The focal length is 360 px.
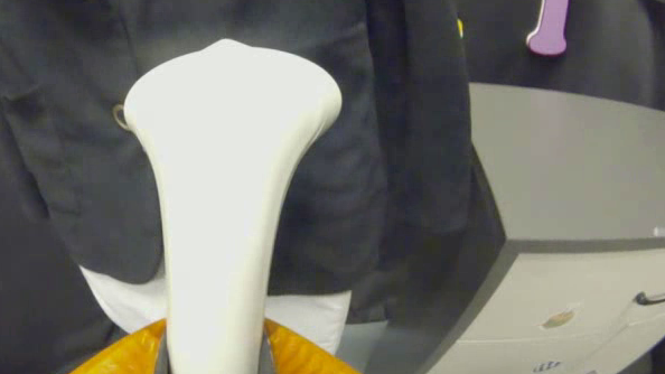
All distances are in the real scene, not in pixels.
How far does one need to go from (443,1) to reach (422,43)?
0.116ft

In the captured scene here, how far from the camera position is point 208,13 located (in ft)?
0.628

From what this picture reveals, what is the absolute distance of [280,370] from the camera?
95mm

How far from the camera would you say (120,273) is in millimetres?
288

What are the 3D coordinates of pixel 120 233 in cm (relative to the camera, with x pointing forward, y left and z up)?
(27.0, 18.0, -4.8)

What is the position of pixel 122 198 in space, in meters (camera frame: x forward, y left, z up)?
(0.255, 0.167, -0.012)

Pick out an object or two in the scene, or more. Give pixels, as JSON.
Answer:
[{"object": "garment steamer", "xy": [219, 218]}, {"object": "button", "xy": [120, 118]}]

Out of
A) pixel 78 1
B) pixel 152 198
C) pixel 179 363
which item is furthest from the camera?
pixel 152 198

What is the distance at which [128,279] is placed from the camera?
289mm

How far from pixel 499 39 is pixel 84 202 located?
772mm

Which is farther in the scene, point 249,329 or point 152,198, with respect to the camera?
point 152,198

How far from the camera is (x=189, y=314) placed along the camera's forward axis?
103mm

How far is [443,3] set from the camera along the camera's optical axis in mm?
186

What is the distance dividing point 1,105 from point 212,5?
23.6 centimetres

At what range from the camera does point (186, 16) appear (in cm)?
19.2

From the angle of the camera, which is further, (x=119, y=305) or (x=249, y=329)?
(x=119, y=305)

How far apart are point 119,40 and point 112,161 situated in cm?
11.1

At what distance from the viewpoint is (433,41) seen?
20.1 cm
